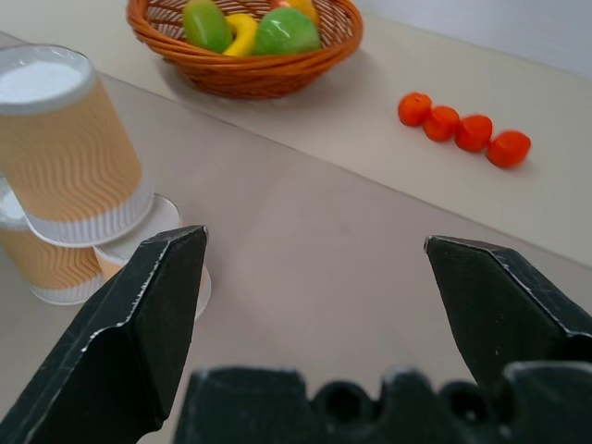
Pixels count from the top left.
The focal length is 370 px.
- How far does the camera sit from the point at x=72, y=60? A rough figure will do.
- Around 18 cm
- Estimate depth: the point at x=518, y=284. A rough figure will do.
- Around 7 cm
- How far does the point at x=354, y=251 lie from the point of view of this shot? A rough figure will do.
- Around 31 cm
- Is the gap between the camera and the point at x=470, y=220 smaller than 50 cm? (Y/N)
- Y
